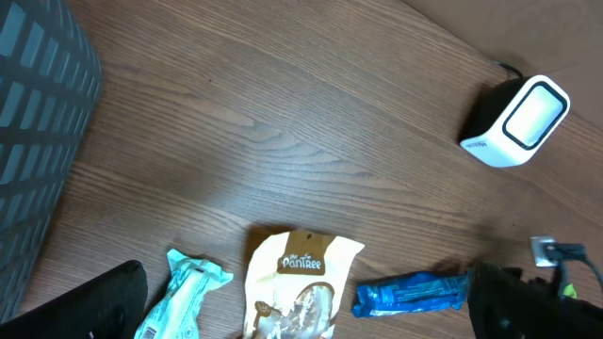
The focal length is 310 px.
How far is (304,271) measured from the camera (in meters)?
0.381

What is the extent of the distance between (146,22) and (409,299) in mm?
501

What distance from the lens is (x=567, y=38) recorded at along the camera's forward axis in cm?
41.5

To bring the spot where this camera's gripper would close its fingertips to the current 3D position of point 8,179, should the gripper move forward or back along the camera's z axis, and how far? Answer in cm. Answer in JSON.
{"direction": "forward", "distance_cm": 11.4}

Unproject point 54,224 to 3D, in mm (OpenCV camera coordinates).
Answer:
(-279, 61, 339)

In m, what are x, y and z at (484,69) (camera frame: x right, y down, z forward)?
(0.299, -0.166, 0.500)

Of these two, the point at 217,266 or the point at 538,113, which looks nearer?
the point at 217,266

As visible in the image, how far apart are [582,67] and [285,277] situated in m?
0.530

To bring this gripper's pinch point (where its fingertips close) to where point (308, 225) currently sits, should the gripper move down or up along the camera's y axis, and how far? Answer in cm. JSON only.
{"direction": "down", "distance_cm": 4.3}

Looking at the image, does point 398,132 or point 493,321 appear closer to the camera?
point 493,321

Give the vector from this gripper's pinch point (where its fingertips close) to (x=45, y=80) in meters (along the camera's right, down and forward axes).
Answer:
(-0.181, -0.097, 0.118)

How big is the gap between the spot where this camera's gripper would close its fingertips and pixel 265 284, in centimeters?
31.0

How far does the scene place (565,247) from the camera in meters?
0.392

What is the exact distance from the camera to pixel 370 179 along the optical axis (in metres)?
0.448

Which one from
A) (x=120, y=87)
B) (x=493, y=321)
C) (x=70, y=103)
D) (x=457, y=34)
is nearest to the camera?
(x=493, y=321)

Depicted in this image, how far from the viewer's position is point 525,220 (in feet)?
1.762

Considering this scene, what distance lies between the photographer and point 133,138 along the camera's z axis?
35.9 cm

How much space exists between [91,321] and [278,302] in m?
0.342

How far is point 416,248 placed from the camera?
18.69 inches

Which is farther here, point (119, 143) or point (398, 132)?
point (398, 132)

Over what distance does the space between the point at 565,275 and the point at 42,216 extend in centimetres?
61.2

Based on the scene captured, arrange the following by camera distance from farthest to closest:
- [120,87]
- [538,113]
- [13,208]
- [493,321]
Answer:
[538,113], [120,87], [13,208], [493,321]

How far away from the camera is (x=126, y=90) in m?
0.355

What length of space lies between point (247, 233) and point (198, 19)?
10.83 inches

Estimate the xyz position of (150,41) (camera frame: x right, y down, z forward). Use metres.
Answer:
(-0.181, -0.152, 0.360)

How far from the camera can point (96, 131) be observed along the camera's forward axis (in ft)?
1.141

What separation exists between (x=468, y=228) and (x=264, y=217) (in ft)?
1.116
